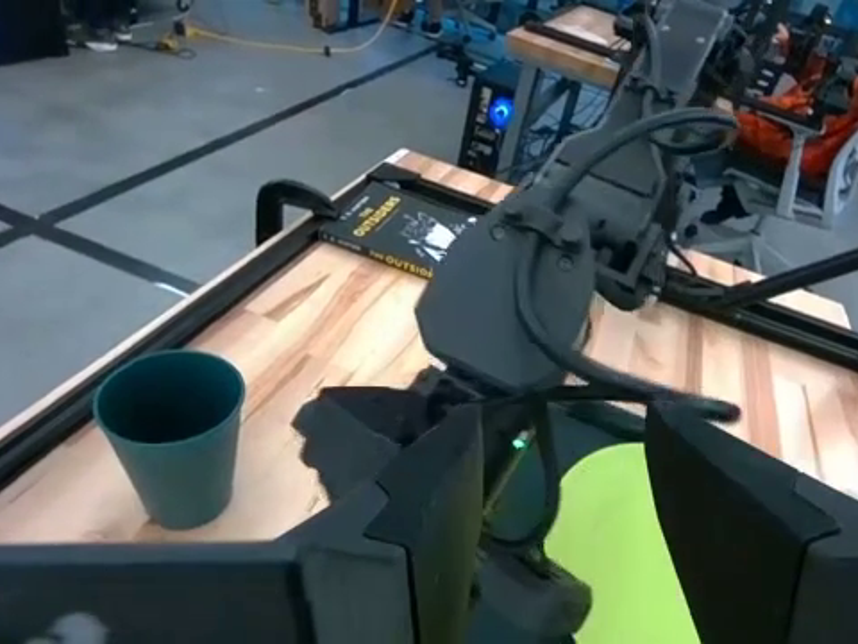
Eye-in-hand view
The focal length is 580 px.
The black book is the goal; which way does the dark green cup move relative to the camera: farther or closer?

farther

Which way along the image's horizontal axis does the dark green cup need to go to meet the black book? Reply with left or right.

right

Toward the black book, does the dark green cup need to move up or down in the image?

up

